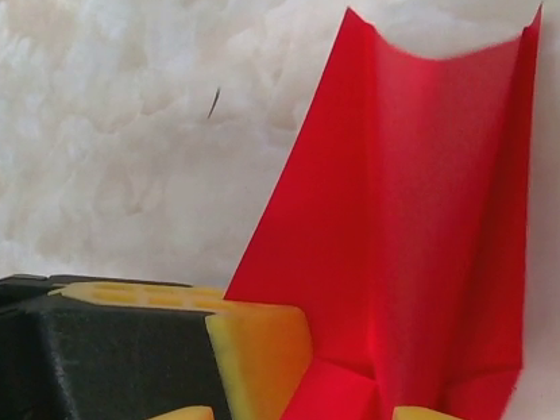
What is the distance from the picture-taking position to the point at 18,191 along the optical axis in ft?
0.979

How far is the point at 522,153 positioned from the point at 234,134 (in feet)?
0.351

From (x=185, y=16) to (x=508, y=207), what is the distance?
157mm

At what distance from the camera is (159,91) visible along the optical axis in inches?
9.29

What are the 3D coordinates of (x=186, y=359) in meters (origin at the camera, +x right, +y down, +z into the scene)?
(-0.019, 0.031, 0.108)

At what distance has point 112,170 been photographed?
0.820 ft

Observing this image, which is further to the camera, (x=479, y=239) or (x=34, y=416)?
(x=479, y=239)

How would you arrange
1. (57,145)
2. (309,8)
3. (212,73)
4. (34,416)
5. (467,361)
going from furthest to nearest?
(57,145)
(212,73)
(309,8)
(467,361)
(34,416)

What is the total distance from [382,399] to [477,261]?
48mm

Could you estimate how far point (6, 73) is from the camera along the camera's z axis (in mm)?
319

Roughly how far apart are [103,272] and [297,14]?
5.62 inches

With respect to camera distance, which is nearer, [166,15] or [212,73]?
[212,73]

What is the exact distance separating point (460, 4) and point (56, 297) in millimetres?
139

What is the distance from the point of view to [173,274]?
220 mm

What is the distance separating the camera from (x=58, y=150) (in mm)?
278

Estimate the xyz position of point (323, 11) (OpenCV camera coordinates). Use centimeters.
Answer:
(1.5, -7.0, 18.9)

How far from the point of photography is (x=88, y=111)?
0.872 feet

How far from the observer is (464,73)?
0.150 m

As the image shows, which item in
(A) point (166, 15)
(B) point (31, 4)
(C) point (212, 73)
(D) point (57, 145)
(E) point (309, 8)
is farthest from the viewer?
(B) point (31, 4)

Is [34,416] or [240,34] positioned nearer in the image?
[34,416]

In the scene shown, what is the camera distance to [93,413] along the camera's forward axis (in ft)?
0.343

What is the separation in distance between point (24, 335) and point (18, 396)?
12mm

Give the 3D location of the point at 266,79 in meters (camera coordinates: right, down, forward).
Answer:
(-0.005, -0.049, 0.201)
